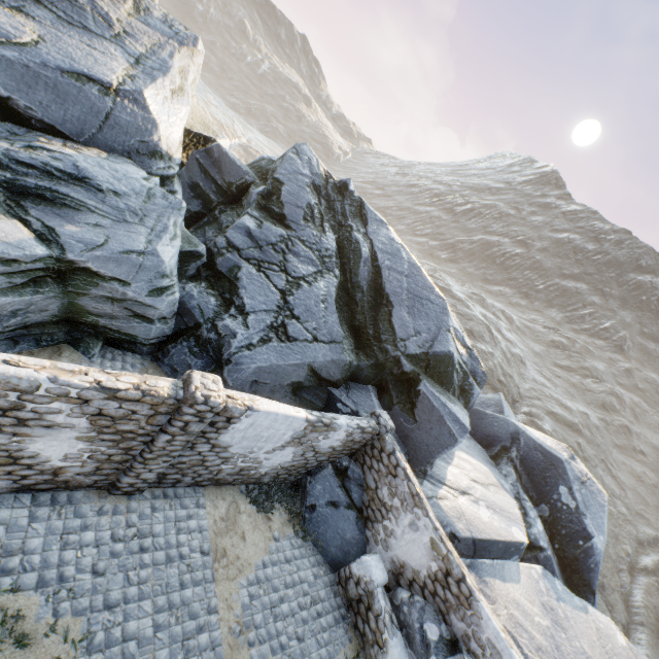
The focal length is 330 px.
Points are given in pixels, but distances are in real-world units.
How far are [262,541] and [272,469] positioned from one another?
1.65 m

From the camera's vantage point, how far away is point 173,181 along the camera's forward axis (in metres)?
12.0

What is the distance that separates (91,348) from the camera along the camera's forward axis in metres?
8.48

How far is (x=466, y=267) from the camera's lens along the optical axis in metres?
70.8

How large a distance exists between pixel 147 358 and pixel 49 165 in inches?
210

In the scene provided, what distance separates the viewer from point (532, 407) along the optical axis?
33.2 metres

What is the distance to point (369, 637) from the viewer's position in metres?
7.94

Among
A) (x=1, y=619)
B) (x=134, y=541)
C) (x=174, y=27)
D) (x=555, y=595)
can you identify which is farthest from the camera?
(x=174, y=27)

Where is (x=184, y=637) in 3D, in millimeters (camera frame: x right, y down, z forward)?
(-2581, 5502, 5879)

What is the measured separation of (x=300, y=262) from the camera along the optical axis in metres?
12.0

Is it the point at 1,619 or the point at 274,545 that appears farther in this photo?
the point at 274,545

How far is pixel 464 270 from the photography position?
230 feet

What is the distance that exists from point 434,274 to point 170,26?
3917 cm

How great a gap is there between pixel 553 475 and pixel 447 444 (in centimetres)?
721

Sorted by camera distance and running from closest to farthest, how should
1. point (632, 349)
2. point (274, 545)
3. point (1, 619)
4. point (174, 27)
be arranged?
point (1, 619) < point (274, 545) < point (174, 27) < point (632, 349)

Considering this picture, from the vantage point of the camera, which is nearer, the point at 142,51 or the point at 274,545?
the point at 274,545

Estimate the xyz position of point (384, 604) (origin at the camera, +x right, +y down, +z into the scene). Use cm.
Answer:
(135, 677, 810)

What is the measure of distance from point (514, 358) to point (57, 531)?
44490 millimetres

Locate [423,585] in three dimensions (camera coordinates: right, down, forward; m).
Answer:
(2.35, 6.39, 8.23)

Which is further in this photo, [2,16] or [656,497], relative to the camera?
[656,497]

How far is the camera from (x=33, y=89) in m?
8.64

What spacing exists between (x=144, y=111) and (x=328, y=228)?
720 cm

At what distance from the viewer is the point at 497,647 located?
7051mm
